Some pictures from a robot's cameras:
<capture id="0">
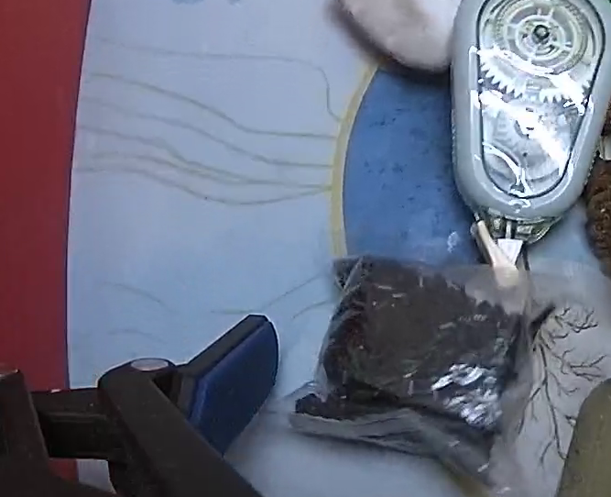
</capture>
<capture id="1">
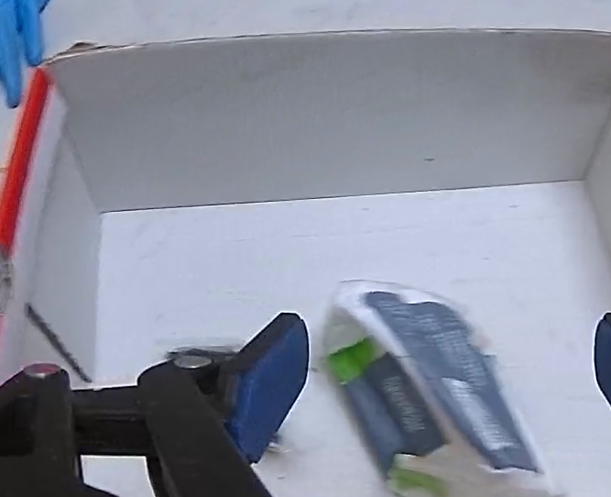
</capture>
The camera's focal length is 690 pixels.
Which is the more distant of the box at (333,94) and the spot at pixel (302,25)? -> spot at pixel (302,25)
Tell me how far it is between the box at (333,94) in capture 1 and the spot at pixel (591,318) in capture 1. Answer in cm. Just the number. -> 16.9
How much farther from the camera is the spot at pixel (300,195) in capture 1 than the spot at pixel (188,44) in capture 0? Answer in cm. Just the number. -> 14.4
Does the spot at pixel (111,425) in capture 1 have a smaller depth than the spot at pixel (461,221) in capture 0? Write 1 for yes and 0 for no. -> 1
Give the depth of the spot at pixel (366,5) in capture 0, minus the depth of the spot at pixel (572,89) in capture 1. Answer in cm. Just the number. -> -10.2
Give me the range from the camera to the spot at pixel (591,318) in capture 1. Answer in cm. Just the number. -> 32.2
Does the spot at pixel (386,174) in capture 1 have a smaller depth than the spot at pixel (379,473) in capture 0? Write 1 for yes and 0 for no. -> 0
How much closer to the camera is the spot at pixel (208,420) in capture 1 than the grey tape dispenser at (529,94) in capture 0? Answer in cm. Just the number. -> 8.8
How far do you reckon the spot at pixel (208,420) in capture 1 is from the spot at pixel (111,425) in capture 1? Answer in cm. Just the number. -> 1.6
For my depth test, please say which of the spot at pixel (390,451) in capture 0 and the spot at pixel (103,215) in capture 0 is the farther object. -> spot at pixel (103,215) in capture 0
